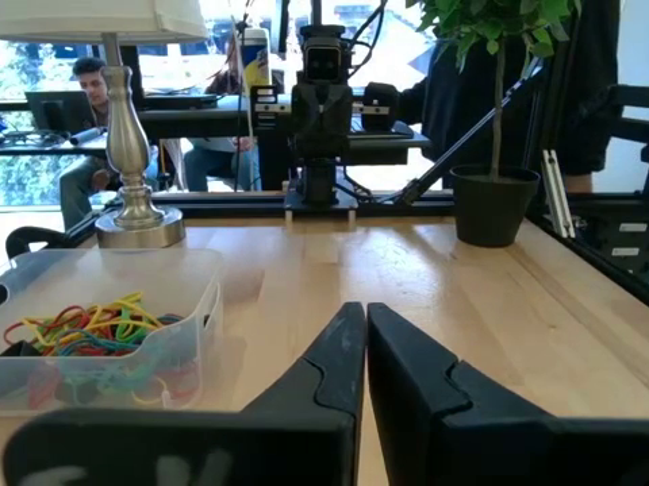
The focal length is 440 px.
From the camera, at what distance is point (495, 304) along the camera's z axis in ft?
1.573

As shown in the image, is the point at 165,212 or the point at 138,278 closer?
the point at 138,278

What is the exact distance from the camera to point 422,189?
0.766 meters

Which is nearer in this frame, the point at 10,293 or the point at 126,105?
the point at 10,293

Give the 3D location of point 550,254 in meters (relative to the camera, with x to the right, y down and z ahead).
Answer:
(0.310, 0.016, 0.606)

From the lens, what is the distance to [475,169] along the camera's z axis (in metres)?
0.665

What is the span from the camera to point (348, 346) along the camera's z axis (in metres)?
0.079

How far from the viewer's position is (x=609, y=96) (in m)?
0.709

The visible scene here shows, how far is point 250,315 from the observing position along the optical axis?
1.497 feet

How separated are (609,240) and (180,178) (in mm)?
2546

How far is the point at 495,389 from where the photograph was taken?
0.064 m

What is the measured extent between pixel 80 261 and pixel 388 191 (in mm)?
544

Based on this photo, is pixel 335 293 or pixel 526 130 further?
pixel 526 130

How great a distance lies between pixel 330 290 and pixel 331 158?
0.972 ft

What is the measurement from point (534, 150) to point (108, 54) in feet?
2.095

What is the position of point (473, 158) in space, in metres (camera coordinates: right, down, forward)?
(0.252, -0.143, 0.748)

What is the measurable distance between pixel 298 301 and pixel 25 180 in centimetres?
401.5

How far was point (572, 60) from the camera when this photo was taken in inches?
26.37

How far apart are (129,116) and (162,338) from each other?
41.6cm

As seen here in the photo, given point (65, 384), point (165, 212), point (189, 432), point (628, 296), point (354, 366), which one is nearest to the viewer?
point (189, 432)

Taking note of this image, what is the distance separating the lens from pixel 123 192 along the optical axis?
24.81 inches

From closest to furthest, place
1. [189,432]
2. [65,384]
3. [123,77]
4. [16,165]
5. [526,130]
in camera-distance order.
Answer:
[189,432] → [65,384] → [123,77] → [526,130] → [16,165]

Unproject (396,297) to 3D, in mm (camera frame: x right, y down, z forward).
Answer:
(80, 61, 492)
